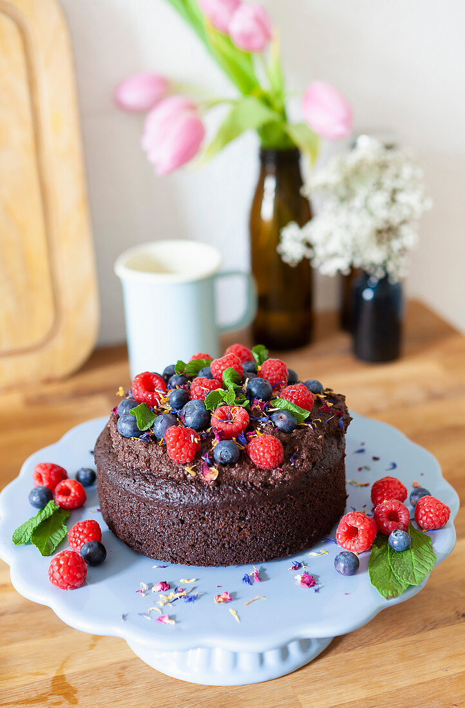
Between the pink tulip at (172, 134) and the chocolate cake at (223, 490), which is nearer the lens? the chocolate cake
Let me know how far beyond the cake stand pedestal base at (231, 662) the light blue enamel mug at (174, 302) sits along the viewing direction. I need it in m. 0.194 meters
Camera-to-spot at pixel (217, 441) range, in m? 0.684 meters
Could you work out the distance between the spot at pixel (24, 320) and the cake stand pedestal base at (231, 662), in m? 0.393 meters
Which lies at the greater depth: the spot at pixel (214, 481) or the dark blue vase at (377, 318)? the dark blue vase at (377, 318)
How far is the amber glass bottle from me, looking through this camera, in m? 0.962 meters
